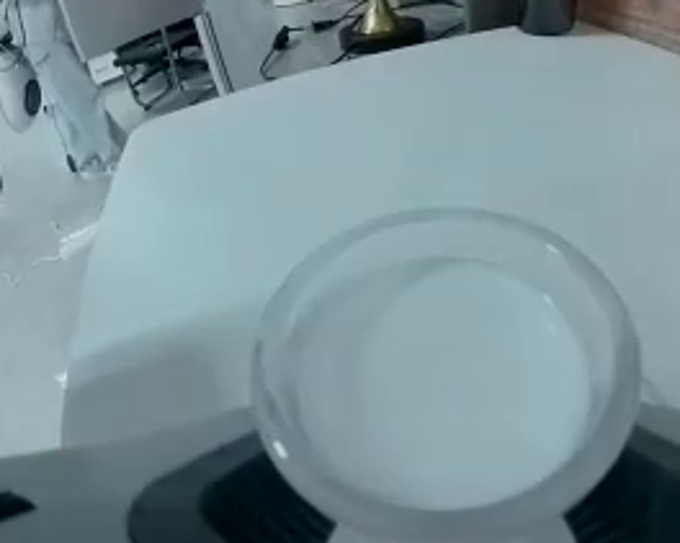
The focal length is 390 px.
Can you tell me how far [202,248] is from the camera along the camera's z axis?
23.6cm

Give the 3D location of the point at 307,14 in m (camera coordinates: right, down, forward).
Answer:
(-0.095, -0.543, 0.749)

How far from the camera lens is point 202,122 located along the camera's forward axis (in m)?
0.370

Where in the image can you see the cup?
(444,382)

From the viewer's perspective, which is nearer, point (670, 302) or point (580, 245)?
point (670, 302)

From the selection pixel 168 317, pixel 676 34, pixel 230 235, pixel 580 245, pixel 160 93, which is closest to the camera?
pixel 580 245

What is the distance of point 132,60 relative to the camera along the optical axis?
8.687 ft

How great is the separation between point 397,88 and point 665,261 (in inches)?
10.93

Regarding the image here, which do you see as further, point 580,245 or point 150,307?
point 150,307

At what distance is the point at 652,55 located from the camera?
12.07 inches

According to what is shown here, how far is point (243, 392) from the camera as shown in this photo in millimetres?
164

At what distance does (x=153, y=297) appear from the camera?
216 millimetres

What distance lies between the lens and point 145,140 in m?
0.372

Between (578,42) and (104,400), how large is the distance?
541mm

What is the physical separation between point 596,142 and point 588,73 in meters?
0.143

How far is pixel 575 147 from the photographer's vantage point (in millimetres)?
221

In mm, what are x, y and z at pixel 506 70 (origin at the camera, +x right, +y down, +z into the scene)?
(157, -199, 329)

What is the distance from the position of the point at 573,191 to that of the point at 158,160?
0.326 metres
